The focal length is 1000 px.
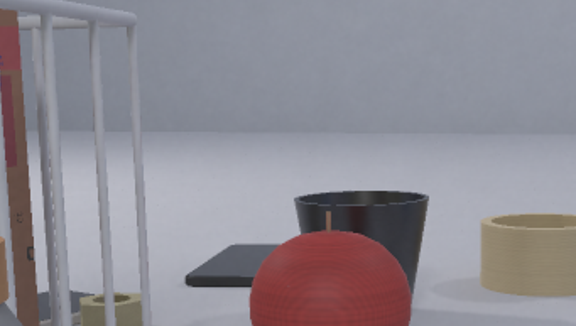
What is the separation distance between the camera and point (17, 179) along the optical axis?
0.417 meters

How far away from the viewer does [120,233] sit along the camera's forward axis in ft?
3.505

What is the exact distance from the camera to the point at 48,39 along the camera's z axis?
1.335 ft

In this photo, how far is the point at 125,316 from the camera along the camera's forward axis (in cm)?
61.8

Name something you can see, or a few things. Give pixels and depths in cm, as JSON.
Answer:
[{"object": "nut", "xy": [124, 315], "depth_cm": 61.7}]
